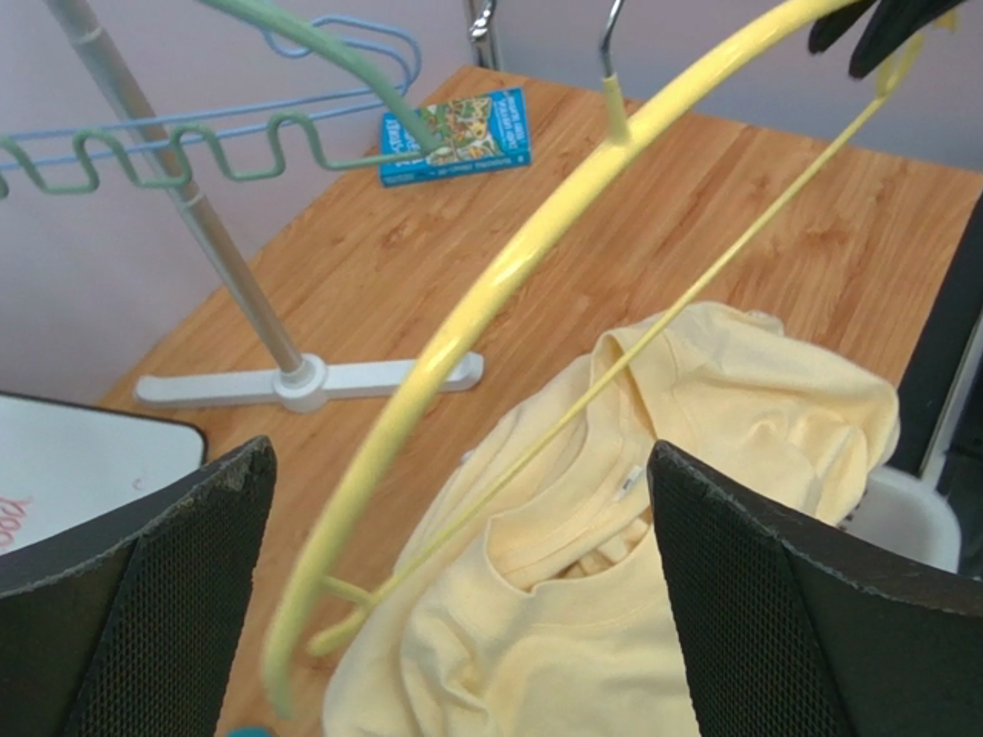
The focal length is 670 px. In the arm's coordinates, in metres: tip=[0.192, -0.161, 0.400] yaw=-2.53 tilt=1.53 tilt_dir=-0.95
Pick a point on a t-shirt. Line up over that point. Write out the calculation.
T-shirt: at (515, 645)
Where the gripper would land: (548, 682)
Offset right in the picture: about -0.014 m
Offset up in the picture: about 0.013 m
Picture right, in the arm's axes = (cos(yaw), sin(yaw)) = (cos(-2.53), sin(-2.53)) = (-0.819, -0.574)
Picture up, in the arm's axes = (-sin(yaw), cos(yaw)) = (0.574, -0.819)
Move = offset right * picture right + offset up * picture up = -0.014 * (-0.819, -0.574) + 0.013 * (0.574, -0.819) = (0.019, -0.003) m
Goal = tip + move = (0.192, -0.161) + (0.019, -0.003) = (0.211, -0.164) m
Length of the move = sqrt(0.019^2 + (-0.003)^2) = 0.019 m
Lined up before the move (within 0.02 m)? 0.019 < 0.02, so yes
